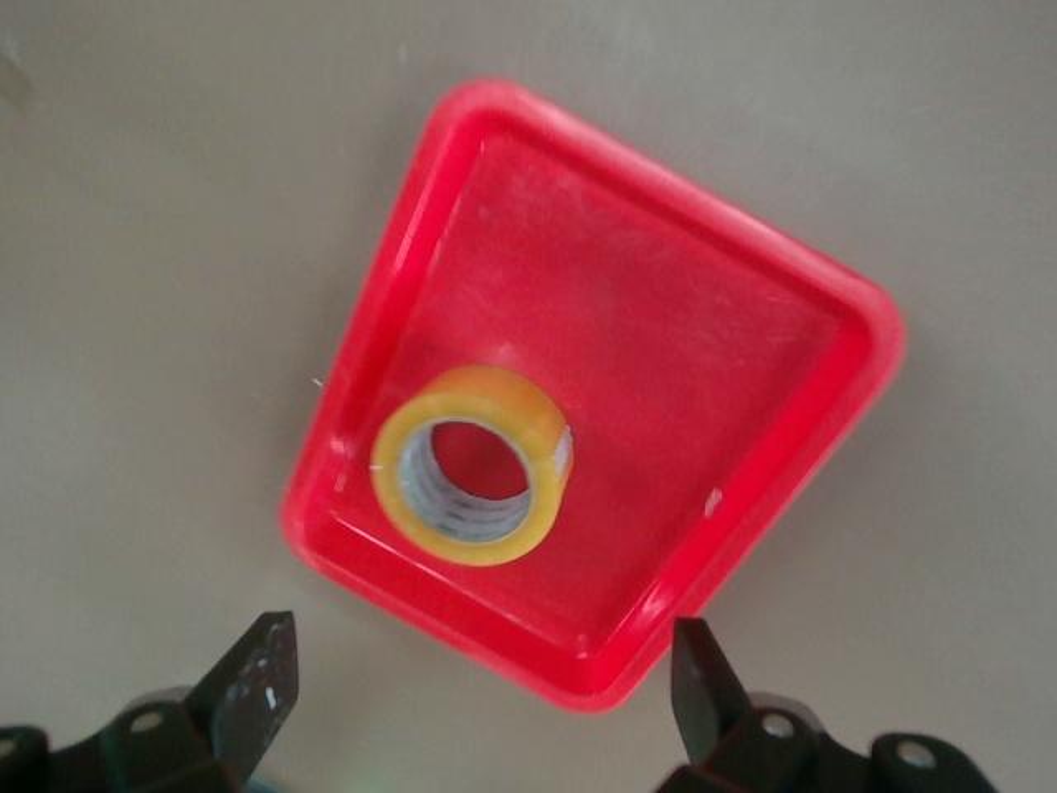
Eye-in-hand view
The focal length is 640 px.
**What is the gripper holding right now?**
Nothing; its jaws are open.

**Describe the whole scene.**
A red tray with rounded corners sits at an angle on a plain grey surface, with a roll of yellow tape lying inside it. Two black gripper fingers reach in from the bottom of the view, one on the left and one on the right.

**Ignore everything else; how wide is the tray at (727, 379)?**
Approximately 266 mm.

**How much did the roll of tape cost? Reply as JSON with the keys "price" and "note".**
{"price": null, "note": "The photo doesn't show what the tape cost, so I can't tell."}

